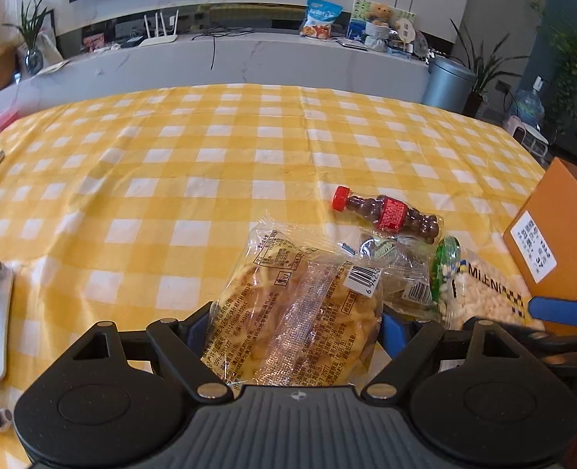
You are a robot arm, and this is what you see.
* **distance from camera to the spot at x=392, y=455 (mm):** 39
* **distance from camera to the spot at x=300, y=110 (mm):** 386
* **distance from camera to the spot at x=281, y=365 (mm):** 114
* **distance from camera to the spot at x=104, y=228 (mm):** 215
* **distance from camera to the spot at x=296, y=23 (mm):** 1306
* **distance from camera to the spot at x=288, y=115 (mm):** 371
